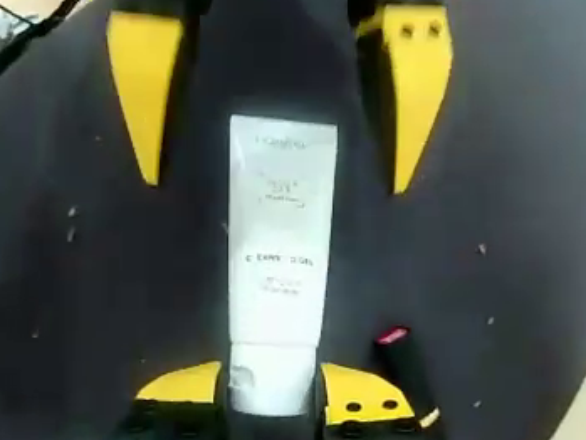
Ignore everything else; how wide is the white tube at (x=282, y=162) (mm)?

Somewhere near 35 millimeters.

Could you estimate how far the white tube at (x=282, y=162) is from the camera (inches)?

Its depth is about 5.5 inches.

